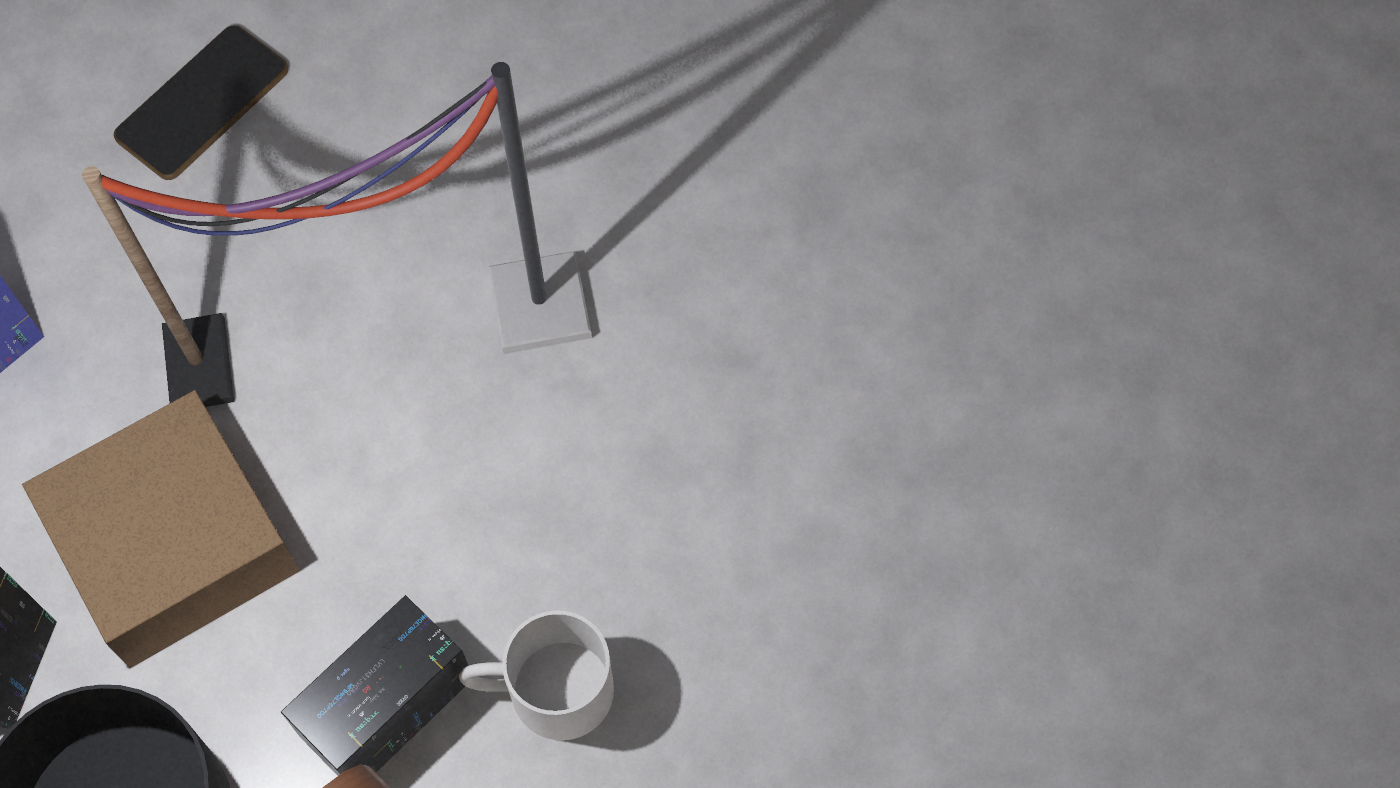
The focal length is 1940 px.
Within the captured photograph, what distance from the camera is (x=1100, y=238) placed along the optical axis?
5.627 feet

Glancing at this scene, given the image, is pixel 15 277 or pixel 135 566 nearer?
pixel 135 566

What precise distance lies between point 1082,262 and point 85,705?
35.68 inches

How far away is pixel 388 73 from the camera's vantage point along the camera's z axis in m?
1.784

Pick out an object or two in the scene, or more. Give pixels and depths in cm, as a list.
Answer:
- box [379,691]: 146.7 cm

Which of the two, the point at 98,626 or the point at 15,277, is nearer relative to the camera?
the point at 98,626

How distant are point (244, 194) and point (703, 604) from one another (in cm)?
55.9

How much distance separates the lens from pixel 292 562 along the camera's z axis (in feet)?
5.142

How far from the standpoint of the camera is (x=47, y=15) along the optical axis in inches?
71.23

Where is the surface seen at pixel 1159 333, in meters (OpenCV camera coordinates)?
(0.397, -0.052, 1.678)

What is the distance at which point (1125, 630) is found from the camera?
1571mm

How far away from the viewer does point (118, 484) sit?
5.068ft

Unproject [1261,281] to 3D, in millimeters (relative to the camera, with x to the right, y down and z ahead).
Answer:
(491, -98, 1698)

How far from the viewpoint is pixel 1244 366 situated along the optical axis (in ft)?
5.464

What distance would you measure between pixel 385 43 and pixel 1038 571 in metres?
0.765

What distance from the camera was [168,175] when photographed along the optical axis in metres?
1.732

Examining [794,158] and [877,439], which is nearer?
[877,439]

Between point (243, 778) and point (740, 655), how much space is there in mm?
403
